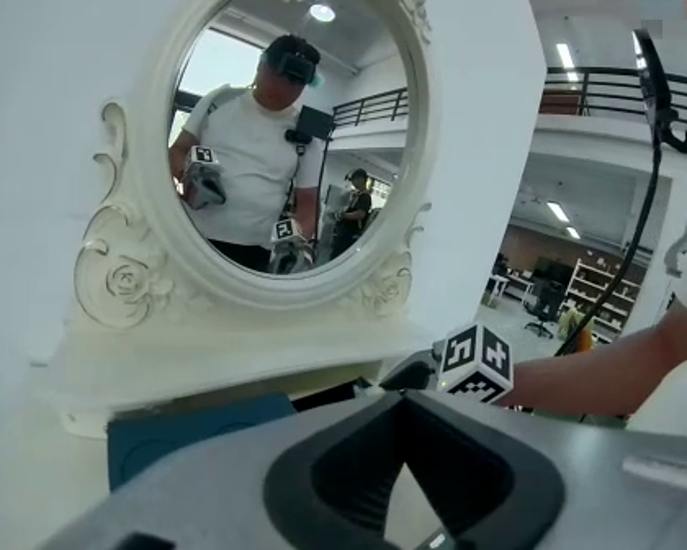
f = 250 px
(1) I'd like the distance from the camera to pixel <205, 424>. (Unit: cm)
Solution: It's about 26.9 cm away.
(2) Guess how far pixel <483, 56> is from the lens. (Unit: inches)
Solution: It's about 18.6 in away.
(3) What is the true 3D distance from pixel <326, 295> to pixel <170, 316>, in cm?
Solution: 27.4 cm or so.
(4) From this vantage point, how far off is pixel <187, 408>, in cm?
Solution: Looks like 29.7 cm.
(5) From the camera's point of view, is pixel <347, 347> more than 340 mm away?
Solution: Yes.
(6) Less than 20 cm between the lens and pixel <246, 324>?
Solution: No.
